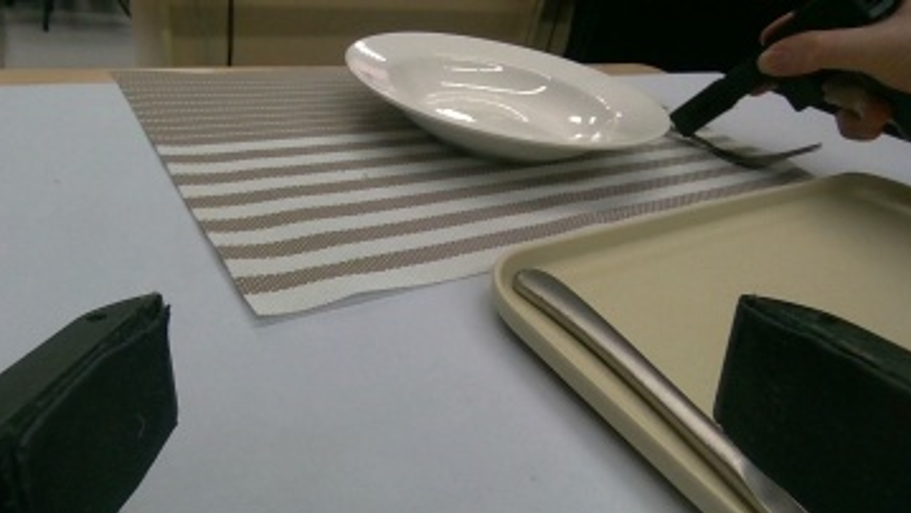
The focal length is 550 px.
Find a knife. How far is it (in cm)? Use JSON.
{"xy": [663, 410], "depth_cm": 18.1}
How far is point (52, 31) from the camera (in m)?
2.571
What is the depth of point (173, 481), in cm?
14.6
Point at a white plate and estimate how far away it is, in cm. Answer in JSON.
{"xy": [508, 95], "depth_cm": 42.3}
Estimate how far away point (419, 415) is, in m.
0.175
